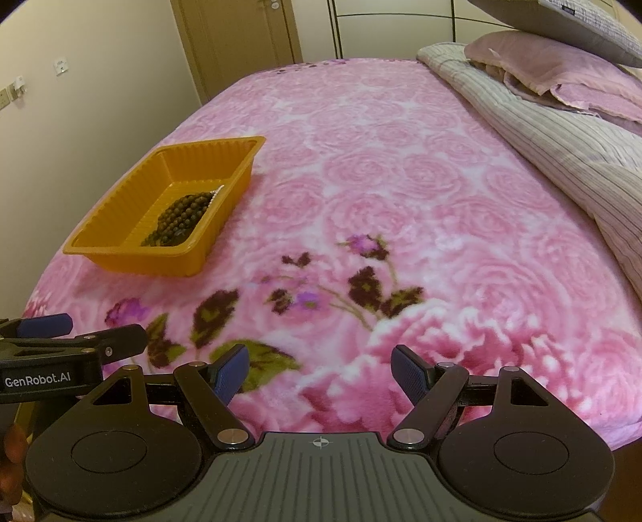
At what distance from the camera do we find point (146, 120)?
1.470 metres

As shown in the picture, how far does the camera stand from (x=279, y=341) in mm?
232

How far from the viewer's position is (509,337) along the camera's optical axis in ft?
0.683

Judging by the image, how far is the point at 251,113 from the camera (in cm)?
67.7

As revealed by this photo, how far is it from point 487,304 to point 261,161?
0.411 m

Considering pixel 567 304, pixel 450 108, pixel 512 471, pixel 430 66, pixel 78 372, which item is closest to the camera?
pixel 512 471

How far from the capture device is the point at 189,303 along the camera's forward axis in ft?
0.877

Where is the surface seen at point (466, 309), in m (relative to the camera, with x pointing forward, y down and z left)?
(0.233, 0.027, -0.124)

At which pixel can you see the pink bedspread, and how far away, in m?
(381, 193), 0.370 m

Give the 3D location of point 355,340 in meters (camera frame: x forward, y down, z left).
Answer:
(0.226, 0.048, -0.026)

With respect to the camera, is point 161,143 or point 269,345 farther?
point 161,143

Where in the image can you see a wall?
(80, 100)

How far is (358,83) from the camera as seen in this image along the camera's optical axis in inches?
30.67

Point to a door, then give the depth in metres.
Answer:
(240,35), 1.595 metres

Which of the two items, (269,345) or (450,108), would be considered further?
(450,108)

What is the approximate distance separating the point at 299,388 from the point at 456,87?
824 mm

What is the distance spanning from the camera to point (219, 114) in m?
0.708

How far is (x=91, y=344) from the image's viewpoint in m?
0.112

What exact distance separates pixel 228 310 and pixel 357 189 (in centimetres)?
23.3

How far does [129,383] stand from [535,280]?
321 millimetres
